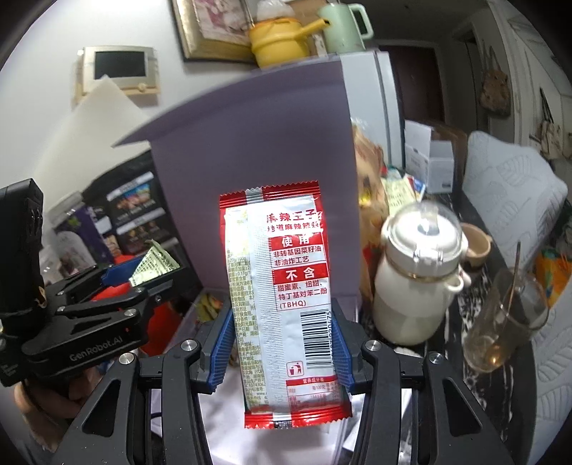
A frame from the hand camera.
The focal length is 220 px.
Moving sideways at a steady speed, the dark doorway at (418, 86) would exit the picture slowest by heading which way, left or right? Left
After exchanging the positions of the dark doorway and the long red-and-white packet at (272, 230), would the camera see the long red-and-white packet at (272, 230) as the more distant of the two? Yes
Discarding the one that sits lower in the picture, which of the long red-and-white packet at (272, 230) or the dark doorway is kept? The dark doorway
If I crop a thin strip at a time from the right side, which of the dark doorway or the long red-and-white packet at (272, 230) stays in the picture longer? The long red-and-white packet
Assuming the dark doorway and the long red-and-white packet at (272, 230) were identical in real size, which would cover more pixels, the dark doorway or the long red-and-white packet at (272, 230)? The long red-and-white packet
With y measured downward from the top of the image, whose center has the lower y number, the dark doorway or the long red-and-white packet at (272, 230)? The dark doorway
